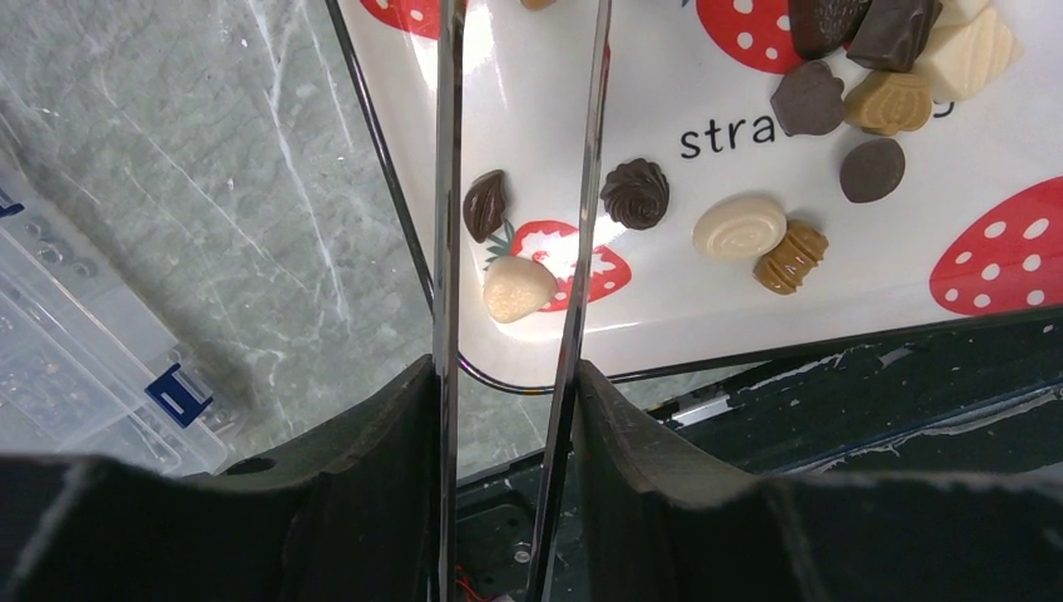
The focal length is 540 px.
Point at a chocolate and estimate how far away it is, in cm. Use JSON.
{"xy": [636, 182], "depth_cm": 22.5}
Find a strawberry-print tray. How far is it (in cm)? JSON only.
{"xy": [947, 251], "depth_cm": 24.0}
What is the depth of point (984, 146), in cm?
21.9
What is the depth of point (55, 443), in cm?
28.2
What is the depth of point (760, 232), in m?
0.228
